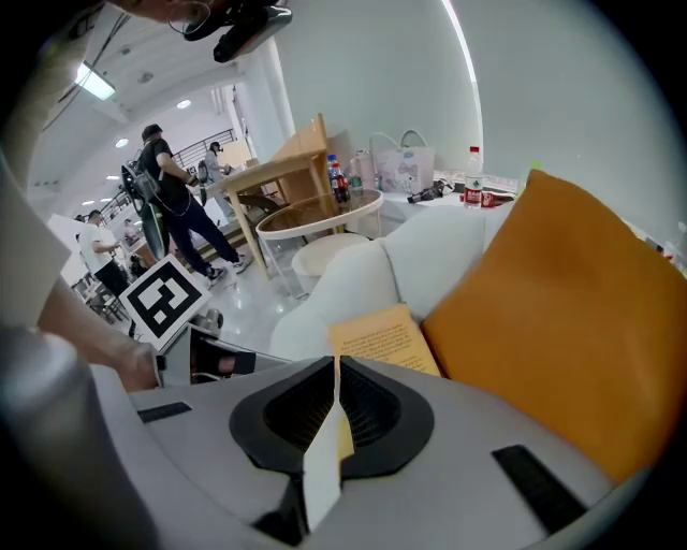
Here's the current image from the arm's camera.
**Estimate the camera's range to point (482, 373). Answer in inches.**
I'd estimate 6.2 in.

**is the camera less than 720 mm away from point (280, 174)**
no

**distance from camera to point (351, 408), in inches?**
About 3.3 in from the camera.

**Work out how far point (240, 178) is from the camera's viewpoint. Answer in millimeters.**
Roughly 765 mm.

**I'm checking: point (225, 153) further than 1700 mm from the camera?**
yes

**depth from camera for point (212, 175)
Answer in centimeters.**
The camera is 168.9 cm from point (212, 175).

